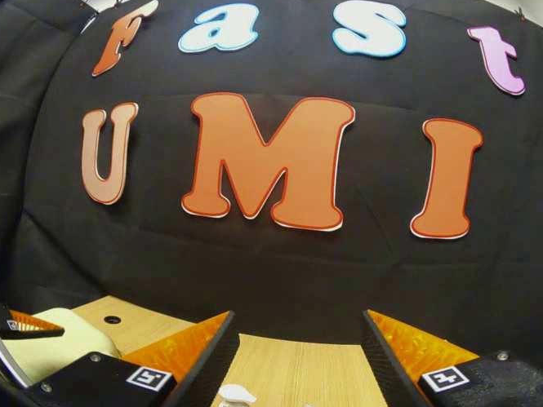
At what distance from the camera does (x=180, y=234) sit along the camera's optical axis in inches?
24.03

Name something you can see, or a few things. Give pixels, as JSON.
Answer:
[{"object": "suitcase", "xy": [62, 351]}]

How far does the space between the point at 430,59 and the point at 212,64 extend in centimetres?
53.2

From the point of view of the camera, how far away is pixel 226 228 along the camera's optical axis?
1.911ft

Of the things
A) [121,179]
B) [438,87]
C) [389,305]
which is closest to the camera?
[438,87]

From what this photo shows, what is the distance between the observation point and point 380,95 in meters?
0.483

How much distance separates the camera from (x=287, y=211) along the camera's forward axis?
0.546m

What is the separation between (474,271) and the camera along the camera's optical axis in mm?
485

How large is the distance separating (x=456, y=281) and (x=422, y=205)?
0.255 meters

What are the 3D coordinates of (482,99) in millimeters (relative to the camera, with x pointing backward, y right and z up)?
(-428, 502, 291)

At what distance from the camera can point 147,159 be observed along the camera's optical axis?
601mm

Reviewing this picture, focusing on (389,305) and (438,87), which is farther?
(389,305)

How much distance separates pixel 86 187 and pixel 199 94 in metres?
0.471

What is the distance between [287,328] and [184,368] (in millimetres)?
605

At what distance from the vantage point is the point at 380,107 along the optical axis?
1.597 ft

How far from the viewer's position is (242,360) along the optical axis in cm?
53.2

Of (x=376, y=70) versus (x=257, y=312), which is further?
(x=257, y=312)

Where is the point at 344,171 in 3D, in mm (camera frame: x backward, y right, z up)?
(-515, 149, 74)
